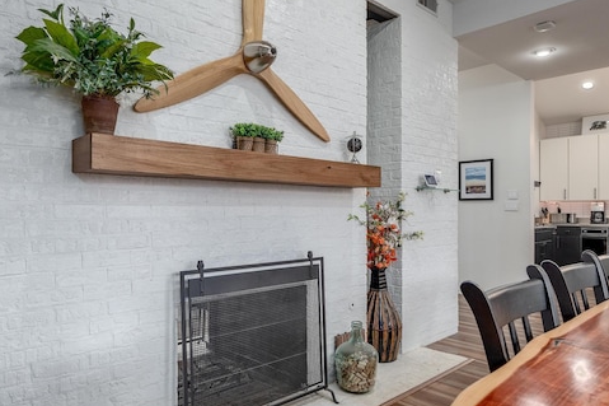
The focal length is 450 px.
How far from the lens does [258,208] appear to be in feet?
8.09

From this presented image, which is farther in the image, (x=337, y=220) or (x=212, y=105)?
(x=337, y=220)

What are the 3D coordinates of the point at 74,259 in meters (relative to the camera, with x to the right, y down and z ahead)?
(-0.93, 0.23, 1.77)

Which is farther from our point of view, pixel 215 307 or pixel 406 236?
pixel 406 236

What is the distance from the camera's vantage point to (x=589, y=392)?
93cm

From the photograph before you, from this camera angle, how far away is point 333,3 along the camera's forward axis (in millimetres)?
2943

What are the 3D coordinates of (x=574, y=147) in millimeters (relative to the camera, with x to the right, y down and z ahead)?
(4369, -907, 7547)

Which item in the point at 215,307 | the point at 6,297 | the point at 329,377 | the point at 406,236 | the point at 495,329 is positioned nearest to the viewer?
the point at 495,329

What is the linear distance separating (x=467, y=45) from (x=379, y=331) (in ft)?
8.98

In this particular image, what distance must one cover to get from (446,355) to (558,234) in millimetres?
4606

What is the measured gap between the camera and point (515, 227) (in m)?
5.18

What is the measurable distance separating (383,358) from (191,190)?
6.24 feet

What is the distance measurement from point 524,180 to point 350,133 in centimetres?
301

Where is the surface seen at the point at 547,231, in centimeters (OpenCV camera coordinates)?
(345, 40, 659)

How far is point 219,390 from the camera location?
2.15 meters

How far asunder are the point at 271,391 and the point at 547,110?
6.94 m

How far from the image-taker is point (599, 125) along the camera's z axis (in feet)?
24.7

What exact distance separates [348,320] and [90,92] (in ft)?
6.88

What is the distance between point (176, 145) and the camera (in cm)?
190

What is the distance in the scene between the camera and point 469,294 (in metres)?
1.19

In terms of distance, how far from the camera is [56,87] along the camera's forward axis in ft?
5.71

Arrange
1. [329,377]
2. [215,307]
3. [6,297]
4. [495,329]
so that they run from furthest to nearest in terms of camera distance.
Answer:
[329,377]
[215,307]
[6,297]
[495,329]

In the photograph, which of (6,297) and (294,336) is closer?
(6,297)
